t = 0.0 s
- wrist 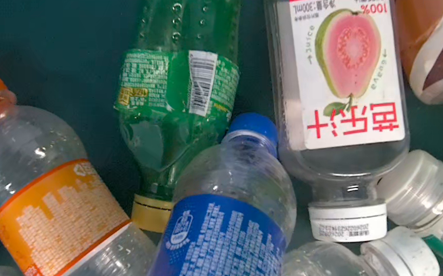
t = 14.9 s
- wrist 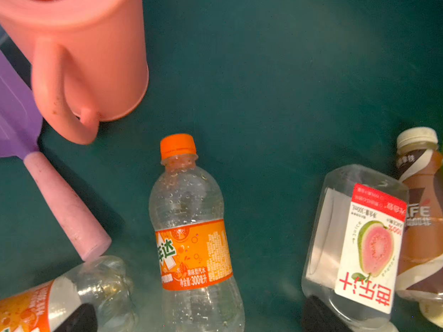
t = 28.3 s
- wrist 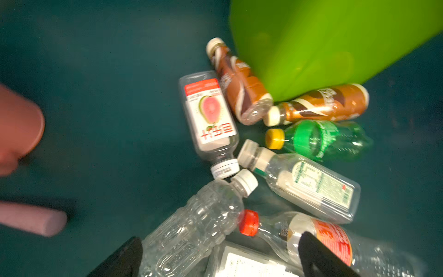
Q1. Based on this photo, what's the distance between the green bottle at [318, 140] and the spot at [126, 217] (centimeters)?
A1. 28.5

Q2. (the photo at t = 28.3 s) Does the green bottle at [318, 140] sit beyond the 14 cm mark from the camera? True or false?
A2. True

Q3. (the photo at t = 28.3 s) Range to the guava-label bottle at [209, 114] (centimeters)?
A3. 21.9

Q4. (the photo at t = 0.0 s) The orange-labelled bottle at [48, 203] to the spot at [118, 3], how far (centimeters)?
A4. 13.2

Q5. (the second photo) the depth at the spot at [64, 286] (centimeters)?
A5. 15.1

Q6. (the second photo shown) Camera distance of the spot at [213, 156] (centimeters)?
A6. 24.9

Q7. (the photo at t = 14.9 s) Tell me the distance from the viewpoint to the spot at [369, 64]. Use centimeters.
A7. 32.6

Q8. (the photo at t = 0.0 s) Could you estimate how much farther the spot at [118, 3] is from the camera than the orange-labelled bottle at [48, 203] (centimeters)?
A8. 7.4

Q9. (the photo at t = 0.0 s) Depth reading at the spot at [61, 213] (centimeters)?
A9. 15.4

